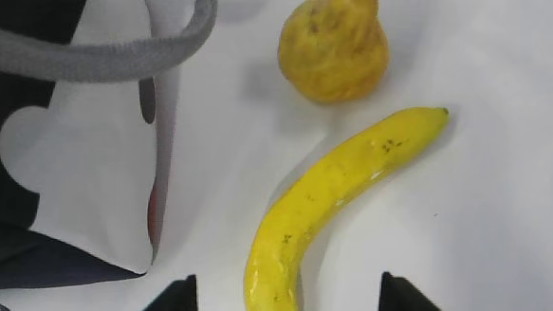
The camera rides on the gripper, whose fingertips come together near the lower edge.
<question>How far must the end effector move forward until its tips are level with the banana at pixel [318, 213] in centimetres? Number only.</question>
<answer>15.7</answer>
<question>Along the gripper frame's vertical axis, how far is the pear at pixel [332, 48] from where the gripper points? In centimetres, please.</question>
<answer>4.5 up</answer>
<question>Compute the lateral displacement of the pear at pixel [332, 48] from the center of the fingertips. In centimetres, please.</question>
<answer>3.2 to the right</answer>
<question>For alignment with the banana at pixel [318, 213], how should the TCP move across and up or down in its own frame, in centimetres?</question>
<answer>2.2 to the right, 4.7 down</answer>
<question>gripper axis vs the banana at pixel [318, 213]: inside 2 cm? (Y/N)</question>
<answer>N</answer>
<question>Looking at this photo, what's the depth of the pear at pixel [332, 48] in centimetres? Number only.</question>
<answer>28.6</answer>
